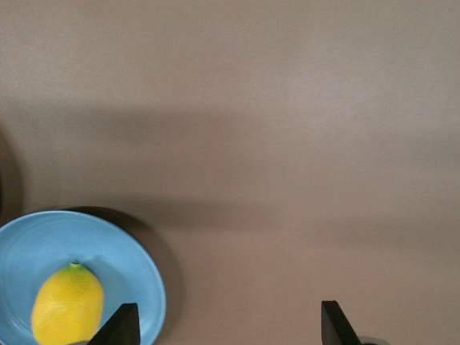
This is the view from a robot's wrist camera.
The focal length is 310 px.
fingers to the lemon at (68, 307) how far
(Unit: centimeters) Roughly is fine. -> roughly 21 centimetres
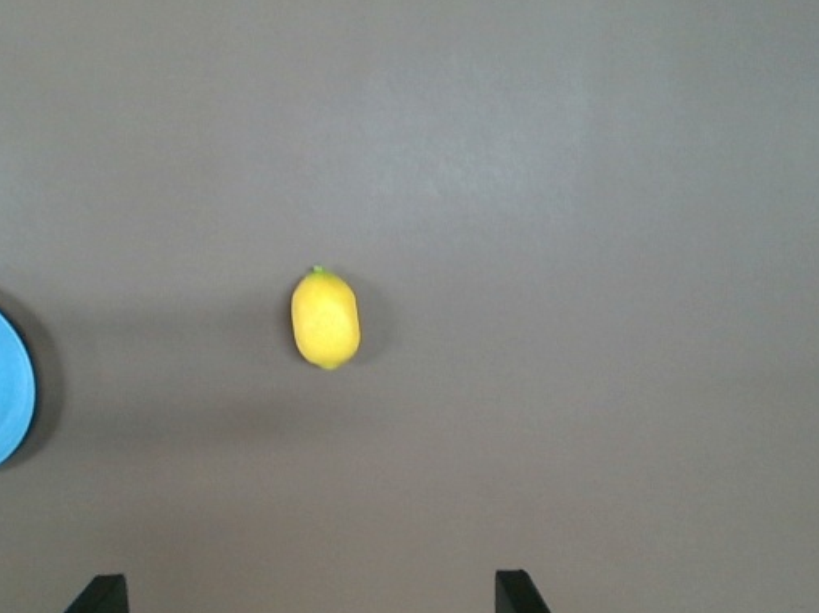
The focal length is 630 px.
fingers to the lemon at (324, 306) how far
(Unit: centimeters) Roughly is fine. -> roughly 39 centimetres
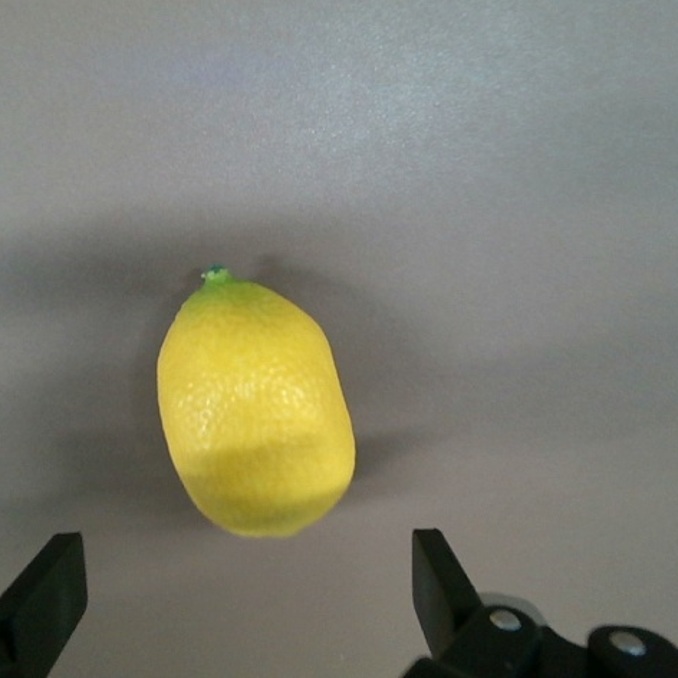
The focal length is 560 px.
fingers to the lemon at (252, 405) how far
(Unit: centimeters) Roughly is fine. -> roughly 4 centimetres
